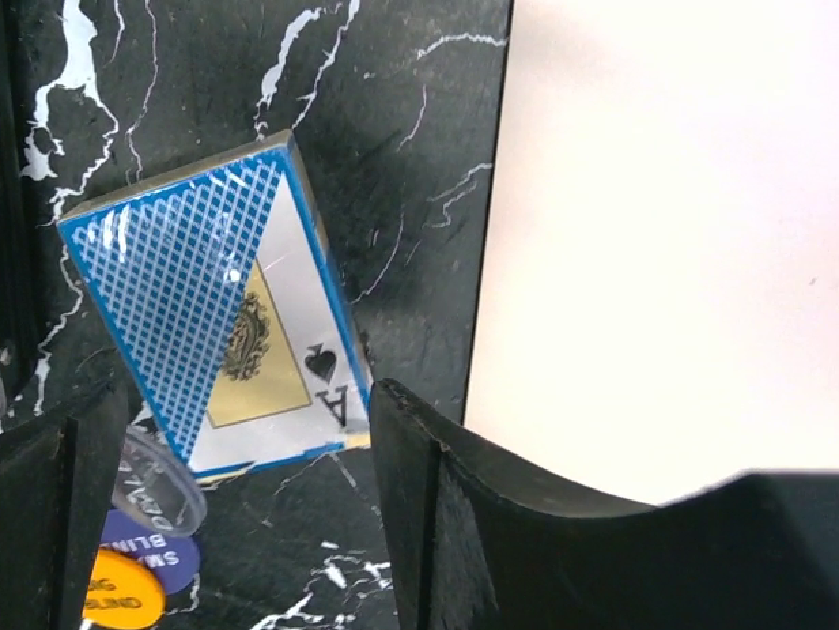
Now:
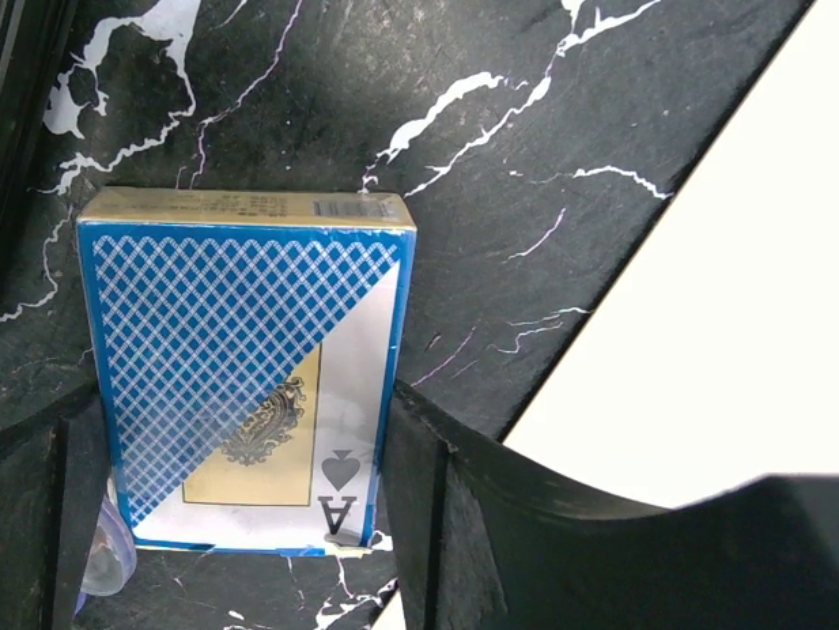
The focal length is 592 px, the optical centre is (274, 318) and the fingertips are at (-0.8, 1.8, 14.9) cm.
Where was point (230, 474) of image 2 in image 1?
[237, 391]
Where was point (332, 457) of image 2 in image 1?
[310, 354]
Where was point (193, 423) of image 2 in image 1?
[193, 355]
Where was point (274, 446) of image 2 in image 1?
[260, 357]
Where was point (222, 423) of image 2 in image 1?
[213, 349]
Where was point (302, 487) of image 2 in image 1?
[299, 388]
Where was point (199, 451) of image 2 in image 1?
[206, 378]
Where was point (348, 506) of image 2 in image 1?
[344, 396]
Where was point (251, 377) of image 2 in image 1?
[217, 303]
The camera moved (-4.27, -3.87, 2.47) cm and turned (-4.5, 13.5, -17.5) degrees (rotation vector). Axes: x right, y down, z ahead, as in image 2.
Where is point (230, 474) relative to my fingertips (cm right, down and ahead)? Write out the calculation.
Same point in image 1: (237, 391)
Lens distortion: small
Without the rotation = (237, 391) rotated by (4.5, -13.5, 17.5) degrees = (81, 310)
Parallax in y = 310 − 474 = -164 px
Pixels from centre = 310 − 318 = -8 px
Depth = (focal length × move down − pixels from centre × move ahead) / parallax = (592 × (-3.87) − (-8) × 2.47) / (-164) = (-2291.04 − (-19.76)) / (-164) = -2271.28 / (-164) = 13.8 cm
Right of the camera = (x − centre x) × depth / focal length = (230 − 274) × 13.8 / 592 = -1.0 cm
Down from the camera = (y − centre y) × depth / focal length = (474 − 318) × 13.8 / 592 = 3.6 cm
Offset = (right, down, depth) − fingertips = (-1.0, 3.6, 13.8) − (-0.8, 1.8, 14.9) = (-0.2, 1.8, -1.1) cm
If I closed now, would that point be between the fingertips? yes
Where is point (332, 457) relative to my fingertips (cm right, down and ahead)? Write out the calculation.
Same point in image 1: (310, 354)
Lens distortion: small
Without the rotation = (310, 354) rotated by (4.5, -13.5, 17.5) degrees = (166, 296)
Parallax in x = 166 − 332 = -166 px
Pixels from centre = 166 − 274 = -108 px
Depth = (focal length × move right − pixels from centre × move ahead) / parallax = (592 × (-4.27) − (-108) × 2.47) / (-166) = (-2527.84 − (-266.76)) / (-166) = -2261.08 / (-166) = 13.6 cm
Right of the camera = (x − centre x) × depth / focal length = (332 − 274) × 13.6 / 592 = 1.3 cm
Down from the camera = (y − centre y) × depth / focal length = (457 − 318) × 13.6 / 592 = 3.2 cm
Offset = (right, down, depth) − fingertips = (1.3, 3.2, 13.6) − (-0.8, 1.8, 14.9) = (2.1, 1.4, -1.3) cm
If I closed now, would that point be between the fingertips? maybe
